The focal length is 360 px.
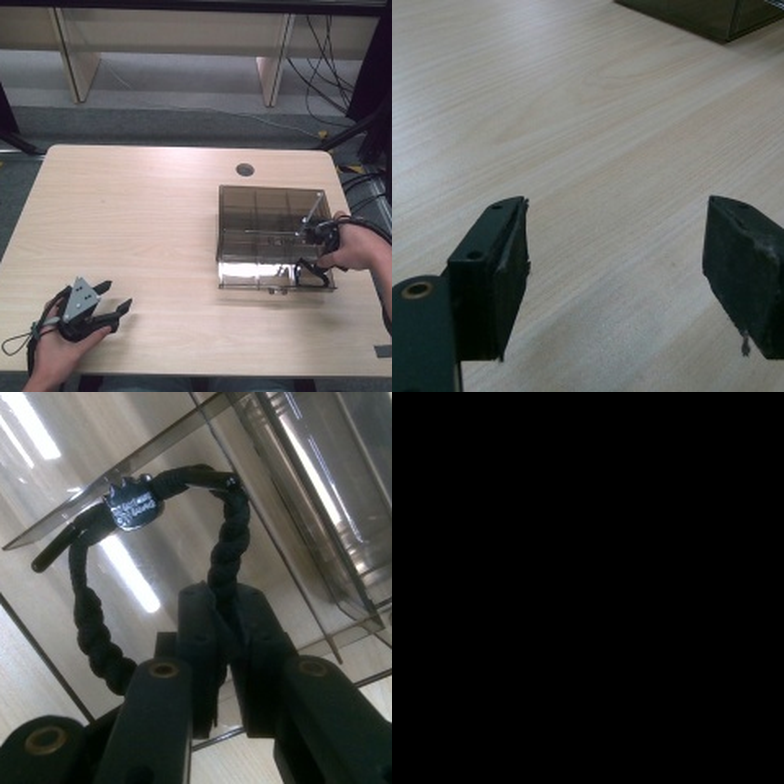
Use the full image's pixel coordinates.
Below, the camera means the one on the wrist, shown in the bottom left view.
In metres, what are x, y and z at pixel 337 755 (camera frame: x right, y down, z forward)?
(0.020, 0.024, 0.050)

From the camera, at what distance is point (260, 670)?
0.077 meters

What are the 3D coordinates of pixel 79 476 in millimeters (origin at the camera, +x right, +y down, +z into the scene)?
(-45, -43, 136)

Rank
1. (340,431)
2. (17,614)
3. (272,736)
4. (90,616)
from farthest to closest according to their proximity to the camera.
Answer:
(17,614), (340,431), (90,616), (272,736)

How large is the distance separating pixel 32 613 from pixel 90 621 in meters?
0.063

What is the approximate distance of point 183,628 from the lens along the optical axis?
0.277 ft

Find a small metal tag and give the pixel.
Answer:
(132, 507)

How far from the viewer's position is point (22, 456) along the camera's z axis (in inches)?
5.29

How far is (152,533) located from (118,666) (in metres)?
0.064

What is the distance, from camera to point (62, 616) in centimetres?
15.1

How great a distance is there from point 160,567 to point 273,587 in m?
0.046

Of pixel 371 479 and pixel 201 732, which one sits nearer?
pixel 201 732

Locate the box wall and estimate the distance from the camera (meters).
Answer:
(44, 466), 0.135 meters

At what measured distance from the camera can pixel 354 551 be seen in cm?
13.9

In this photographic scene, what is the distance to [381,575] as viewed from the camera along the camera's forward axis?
0.141 m

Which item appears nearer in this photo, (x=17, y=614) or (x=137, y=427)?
(x=137, y=427)

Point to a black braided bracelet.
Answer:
(224,539)

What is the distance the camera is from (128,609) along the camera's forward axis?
0.491 feet

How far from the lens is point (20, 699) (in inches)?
6.40

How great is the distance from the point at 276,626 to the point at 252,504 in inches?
2.63
